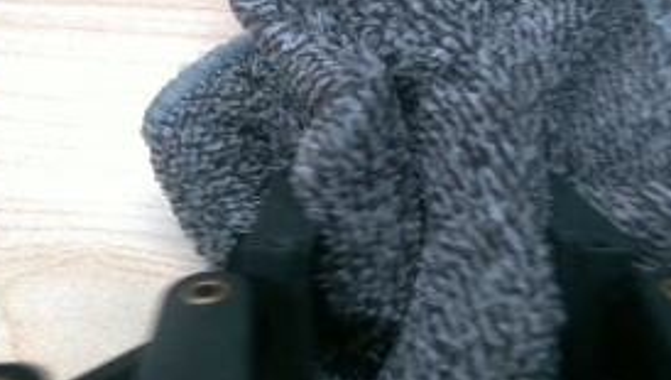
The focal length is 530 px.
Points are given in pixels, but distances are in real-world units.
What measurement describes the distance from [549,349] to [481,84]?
42 millimetres

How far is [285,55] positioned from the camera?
0.092m

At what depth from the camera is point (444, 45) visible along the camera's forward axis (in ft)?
0.287

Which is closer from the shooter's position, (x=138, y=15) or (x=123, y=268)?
(x=123, y=268)

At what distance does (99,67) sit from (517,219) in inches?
4.63

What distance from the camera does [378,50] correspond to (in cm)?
8.8

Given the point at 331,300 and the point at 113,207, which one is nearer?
the point at 331,300

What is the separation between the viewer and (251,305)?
6.8cm

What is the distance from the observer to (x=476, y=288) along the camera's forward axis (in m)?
0.075

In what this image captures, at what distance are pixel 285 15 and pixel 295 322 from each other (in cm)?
5.3

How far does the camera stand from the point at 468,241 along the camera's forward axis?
79 millimetres

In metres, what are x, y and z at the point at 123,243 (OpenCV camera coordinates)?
(-0.047, 0.012, 0.121)

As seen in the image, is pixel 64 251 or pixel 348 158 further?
pixel 64 251

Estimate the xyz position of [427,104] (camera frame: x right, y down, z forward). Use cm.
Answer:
(1.5, -1.4, 8.7)

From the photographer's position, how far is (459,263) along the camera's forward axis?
7.8 centimetres

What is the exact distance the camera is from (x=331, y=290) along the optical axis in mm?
83

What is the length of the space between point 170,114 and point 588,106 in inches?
3.15
